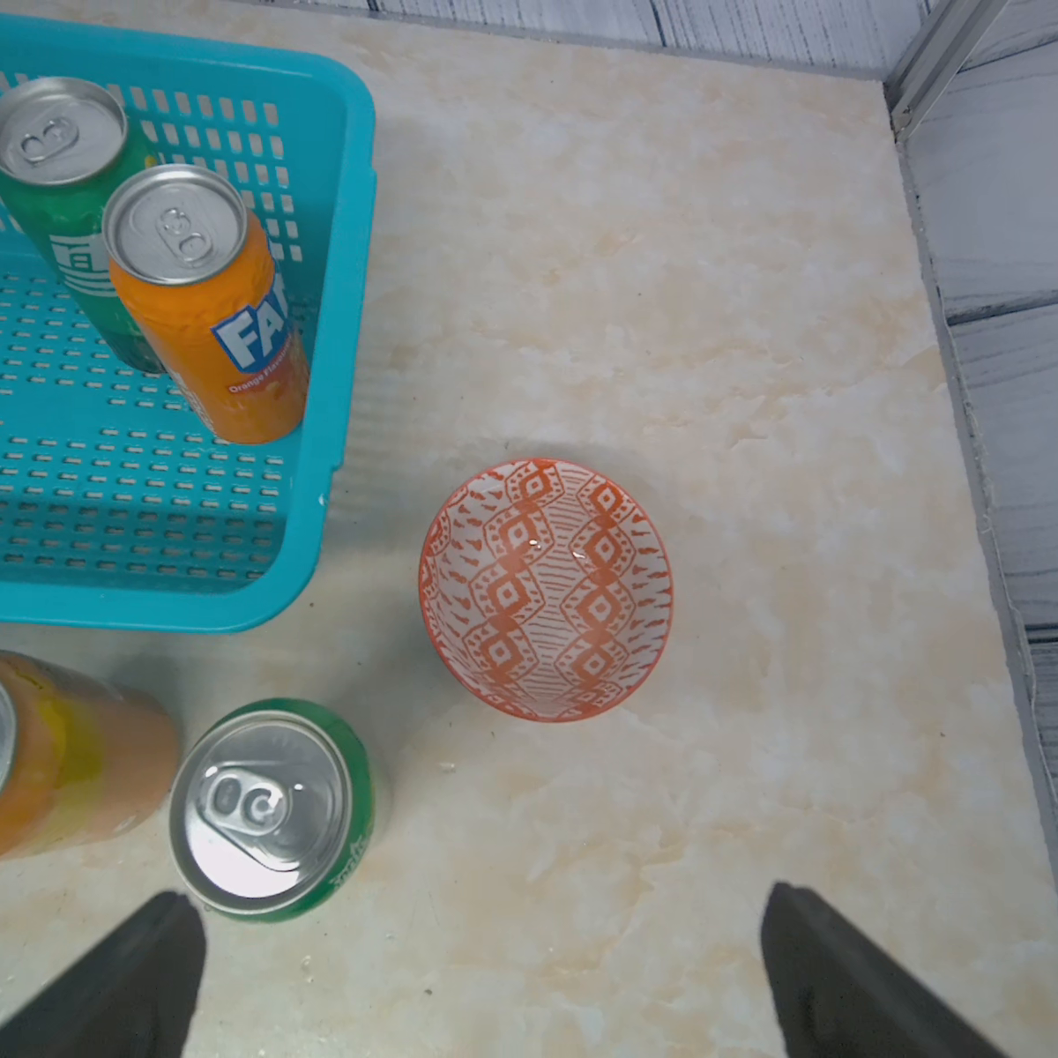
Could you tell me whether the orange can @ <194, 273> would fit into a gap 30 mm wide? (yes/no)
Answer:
no
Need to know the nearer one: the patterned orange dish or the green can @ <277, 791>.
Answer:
the green can
